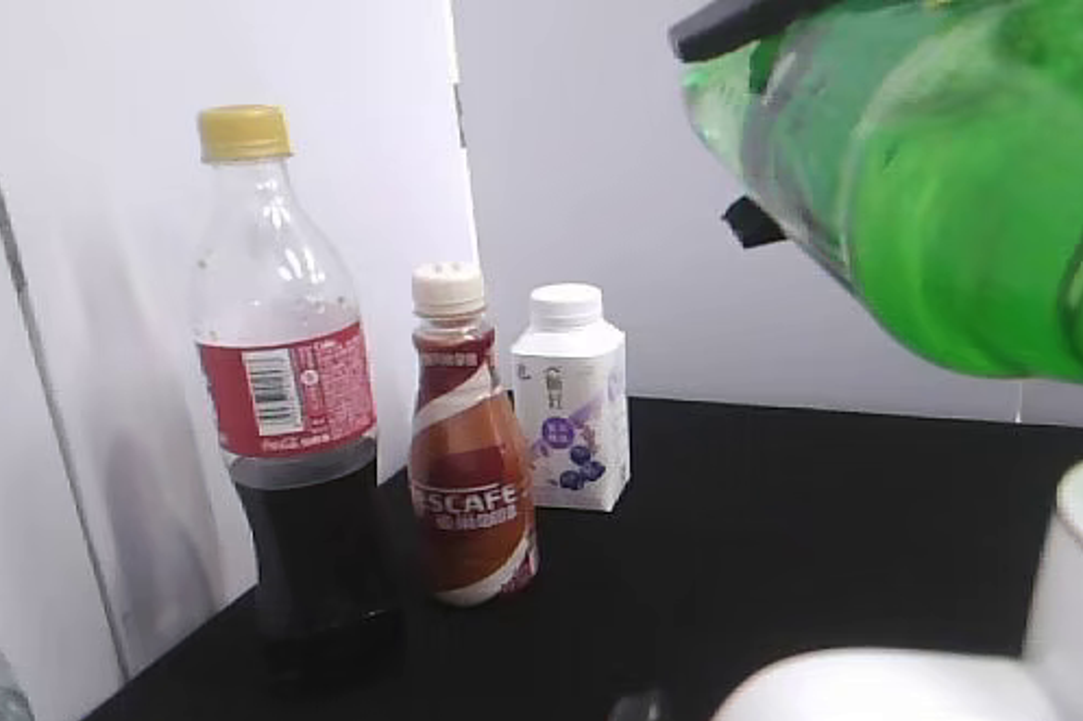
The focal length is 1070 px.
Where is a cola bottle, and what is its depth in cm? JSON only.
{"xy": [288, 401], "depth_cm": 42.5}
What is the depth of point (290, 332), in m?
0.42
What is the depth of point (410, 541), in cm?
60.7
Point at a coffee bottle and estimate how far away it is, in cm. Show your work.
Position in the image: (471, 447)
Edges: (447, 267), (483, 602)
Size in pixels = sqrt((483 - 447)**2 + (602 - 267)**2) = 337 px
Actual size ~ 16.6 cm
Depth = focal length * actual size / size in pixels = 1070 * 16.6 / 337 = 52.7 cm
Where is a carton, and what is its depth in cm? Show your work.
Position in the image: (569, 397)
Edges: (563, 283), (576, 507)
Size in pixels = sqrt((576 - 563)**2 + (507 - 283)**2) = 224 px
Actual size ~ 13.4 cm
Depth = focal length * actual size / size in pixels = 1070 * 13.4 / 224 = 64.0 cm
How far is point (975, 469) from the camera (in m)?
0.68
